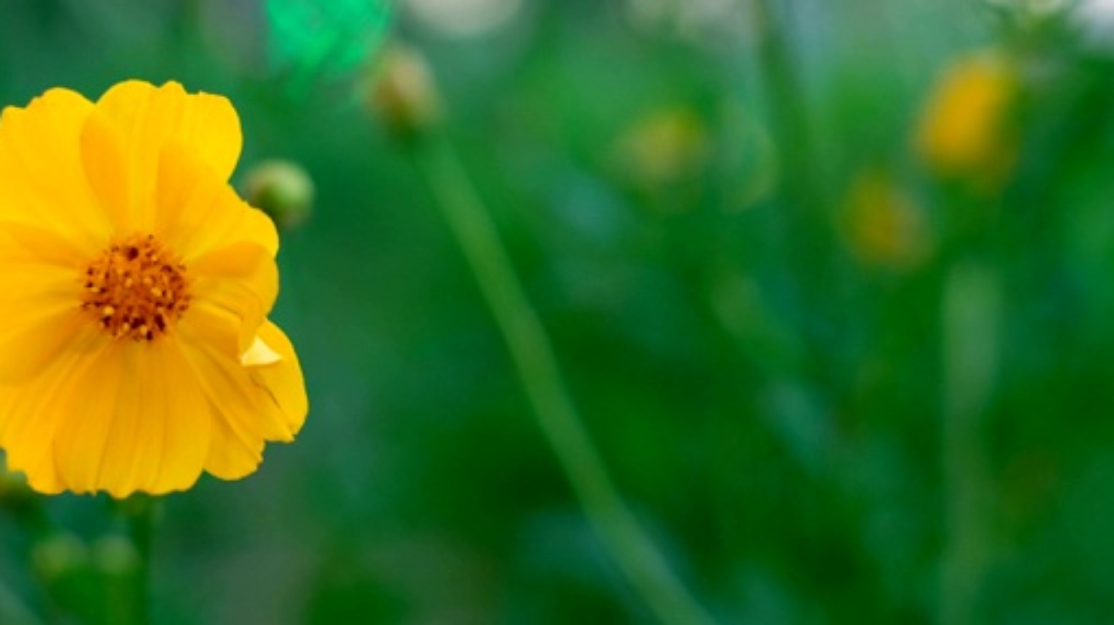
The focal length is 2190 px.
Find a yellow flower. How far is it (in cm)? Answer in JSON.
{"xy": [115, 297], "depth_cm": 26.7}
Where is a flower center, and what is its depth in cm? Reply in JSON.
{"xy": [134, 288], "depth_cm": 26.6}
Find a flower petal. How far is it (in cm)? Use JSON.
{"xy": [1, 297], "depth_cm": 25.4}
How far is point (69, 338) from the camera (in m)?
0.263
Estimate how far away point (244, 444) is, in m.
0.247
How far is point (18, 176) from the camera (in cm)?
25.1
